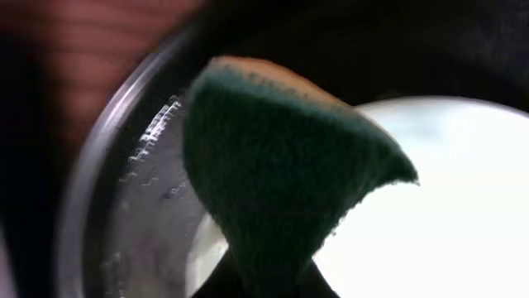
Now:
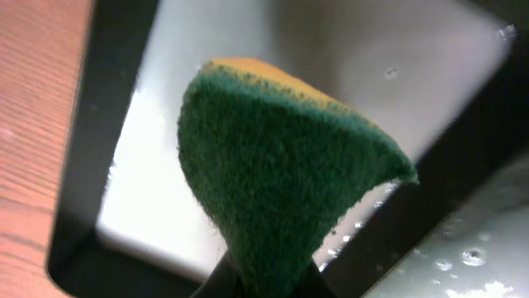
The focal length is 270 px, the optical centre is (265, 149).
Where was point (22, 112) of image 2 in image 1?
out of view
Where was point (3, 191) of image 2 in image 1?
out of view
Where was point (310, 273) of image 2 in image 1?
on the gripper
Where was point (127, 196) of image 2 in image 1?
out of view
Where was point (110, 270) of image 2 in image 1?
out of view
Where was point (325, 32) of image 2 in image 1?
out of view
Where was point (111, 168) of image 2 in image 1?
out of view
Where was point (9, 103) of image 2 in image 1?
out of view
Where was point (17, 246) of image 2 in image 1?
out of view
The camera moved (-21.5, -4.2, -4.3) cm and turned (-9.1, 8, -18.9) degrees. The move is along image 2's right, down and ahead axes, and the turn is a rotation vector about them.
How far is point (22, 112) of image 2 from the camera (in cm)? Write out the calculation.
In image 1: out of view, so can't triangulate
Depth by eye: about 17.3 cm
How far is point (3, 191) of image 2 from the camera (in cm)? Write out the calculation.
In image 1: out of view, so can't triangulate
Depth by eye: about 20.3 cm
